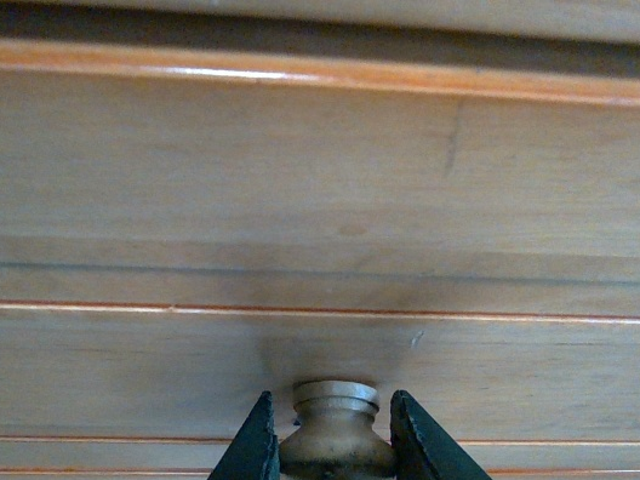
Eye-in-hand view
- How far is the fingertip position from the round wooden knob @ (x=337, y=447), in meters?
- The gap between the jaw tips and the round wooden knob @ (x=337, y=447) is about 0.014 meters.
